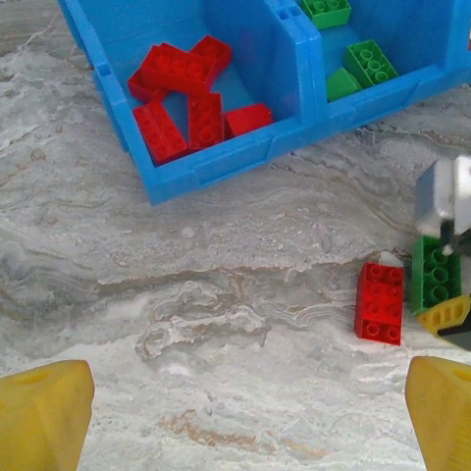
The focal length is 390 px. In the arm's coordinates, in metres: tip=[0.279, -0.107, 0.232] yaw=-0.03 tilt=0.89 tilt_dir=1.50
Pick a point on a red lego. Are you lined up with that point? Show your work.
Red lego: pixel (380, 285)
Where the gripper would land if it went straight down: (234, 405)
Error right in the image ≈ 0.117 m
Error up in the image ≈ 0.090 m
Image right, in the arm's axes = (cos(yaw), sin(yaw)) = (cos(-0.03), sin(-0.03)) = (1.000, -0.030)
Image up, in the arm's axes = (-sin(yaw), cos(yaw)) = (0.030, 1.000)
Move = error right × image right + error up × image up = 0.117 × (1.000, -0.030) + 0.090 × (0.030, 1.000) = (0.120, 0.086) m
New position = tip + move = (0.279, -0.107) + (0.120, 0.086) = (0.399, -0.021) m
Length of the move = √(0.120² + 0.086²) = 0.148 m
Lined up (within 0.02 m)? 0.148 ≥ 0.02, so no
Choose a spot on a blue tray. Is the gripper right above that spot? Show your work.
Blue tray: pixel (284, 59)
Where the gripper would land if it went straight down: (234, 405)
Error right in the image ≈ 0.036 m
Error up in the image ≈ 0.250 m
Image right, in the arm's axes = (cos(yaw), sin(yaw)) = (cos(-0.03), sin(-0.03)) = (1.000, -0.030)
Image up, in the arm's axes = (-sin(yaw), cos(yaw)) = (0.030, 1.000)
Move = error right × image right + error up × image up = 0.036 × (1.000, -0.030) + 0.250 × (0.030, 1.000) = (0.043, 0.249) m
New position = tip + move = (0.279, -0.107) + (0.043, 0.249) = (0.322, 0.142) m
Length of the move = √(0.043² + 0.249²) = 0.253 m
Lined up (within 0.02 m)? 0.253 ≥ 0.02, so no
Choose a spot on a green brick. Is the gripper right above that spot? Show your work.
Green brick: pixel (437, 272)
Where the gripper would land if it went straight down: (234, 405)
Error right in the image ≈ 0.163 m
Error up in the image ≈ 0.099 m
Image right, in the arm's axes = (cos(yaw), sin(yaw)) = (cos(-0.03), sin(-0.03)) = (1.000, -0.030)
Image up, in the arm's axes = (-sin(yaw), cos(yaw)) = (0.030, 1.000)
Move = error right × image right + error up × image up = 0.163 × (1.000, -0.030) + 0.099 × (0.030, 1.000) = (0.166, 0.094) m
New position = tip + move = (0.279, -0.107) + (0.166, 0.094) = (0.445, -0.013) m
Length of the move = √(0.166² + 0.094²) = 0.191 m
Lined up (within 0.02 m)? 0.191 ≥ 0.02, so no
